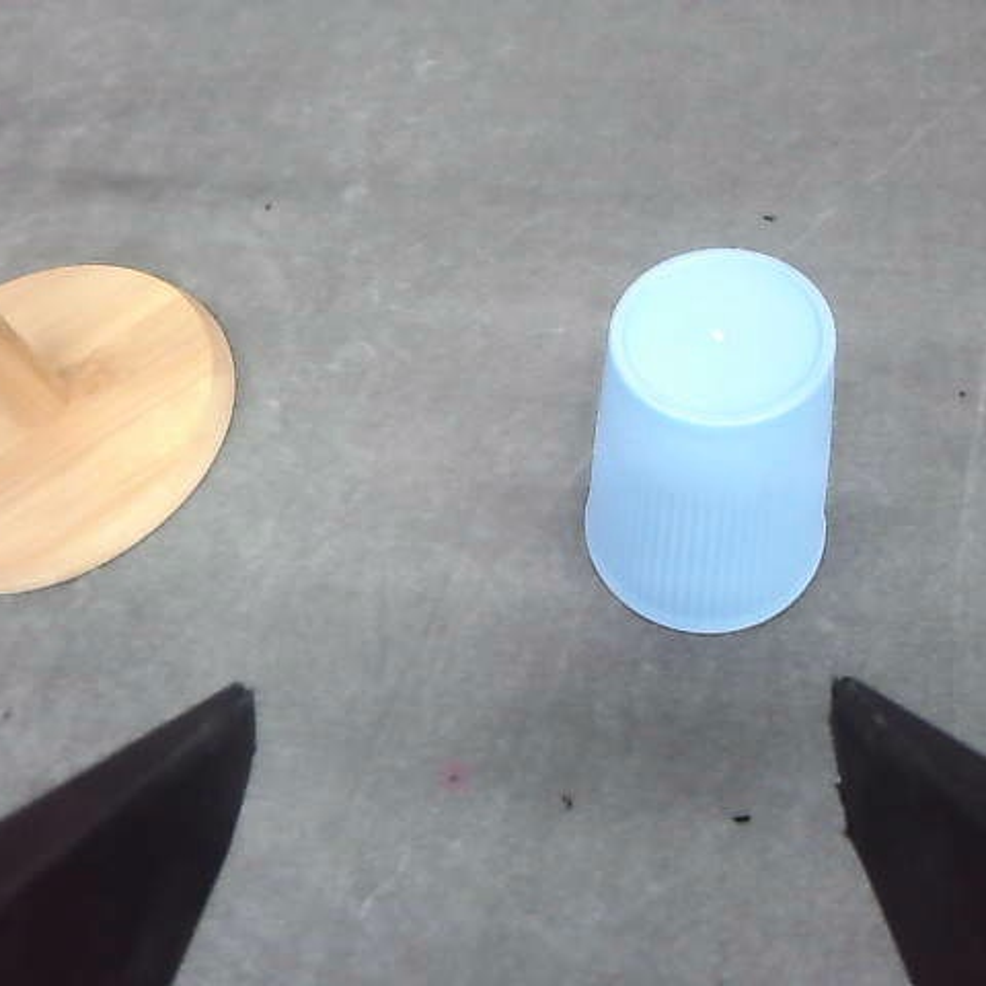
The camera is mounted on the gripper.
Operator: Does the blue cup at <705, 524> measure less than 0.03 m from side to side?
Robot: no
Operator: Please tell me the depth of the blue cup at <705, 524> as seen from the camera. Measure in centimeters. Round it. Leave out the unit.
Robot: 26
